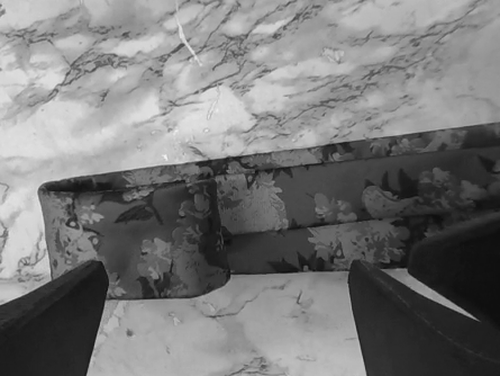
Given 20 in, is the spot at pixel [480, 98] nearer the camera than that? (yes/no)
yes

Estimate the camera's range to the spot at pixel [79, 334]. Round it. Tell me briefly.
Looks like 5 in.

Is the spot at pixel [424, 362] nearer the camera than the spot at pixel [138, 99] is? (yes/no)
yes

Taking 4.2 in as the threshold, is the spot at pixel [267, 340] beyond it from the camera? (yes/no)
yes

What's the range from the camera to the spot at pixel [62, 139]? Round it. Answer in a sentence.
It's roughly 10 in from the lens.

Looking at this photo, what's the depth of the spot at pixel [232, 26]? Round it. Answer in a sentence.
The camera is 10 in from the spot at pixel [232, 26].

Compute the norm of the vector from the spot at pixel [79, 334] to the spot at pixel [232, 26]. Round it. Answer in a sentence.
The distance is about 7 in.

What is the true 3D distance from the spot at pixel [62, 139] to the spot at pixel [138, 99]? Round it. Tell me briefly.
Straight line: 2 in.

